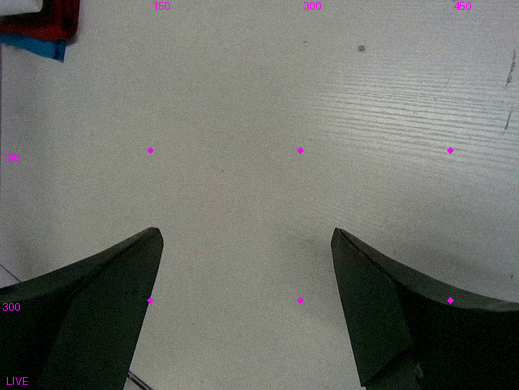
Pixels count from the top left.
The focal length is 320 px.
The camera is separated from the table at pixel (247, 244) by 35.4 cm.
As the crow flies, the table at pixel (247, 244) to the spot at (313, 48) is 21.0 cm.
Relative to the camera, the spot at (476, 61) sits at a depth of 23.4 cm.
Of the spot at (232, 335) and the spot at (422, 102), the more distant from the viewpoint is the spot at (232, 335).
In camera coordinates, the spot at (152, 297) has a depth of 44.7 cm.
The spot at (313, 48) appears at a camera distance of 29.6 cm.
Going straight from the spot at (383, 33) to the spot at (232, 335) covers 34.9 cm.
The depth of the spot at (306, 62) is 30.1 cm.
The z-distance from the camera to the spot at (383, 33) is 26.5 cm.
